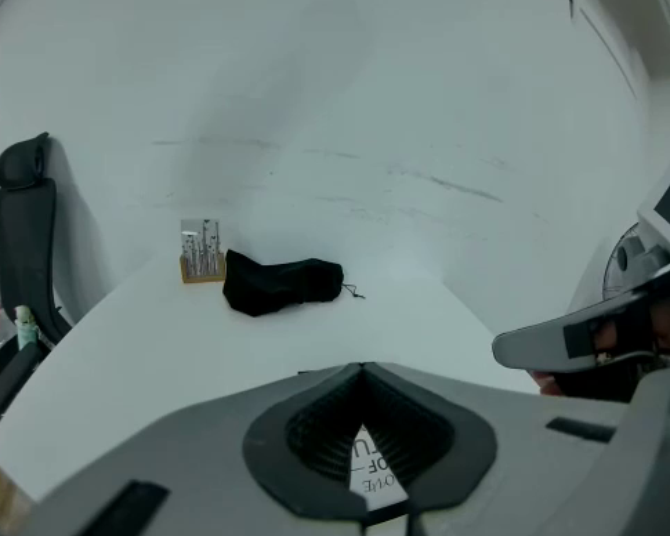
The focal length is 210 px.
Question: Find the depth of the black pouch at (279, 282).
Answer: 45.4cm

Question: I need to know if the small wooden block at (199, 271) is closer than 22cm to the camera.
Answer: No

Question: Along the optical axis, what's the offset from pixel (216, 340) to pixel (446, 230)?
Answer: 24.7cm

Question: What's the depth to pixel (522, 138)?
Answer: 45.5cm

Question: Please tell me the depth of pixel (235, 250) as seen from the camera.
Answer: 54.7cm

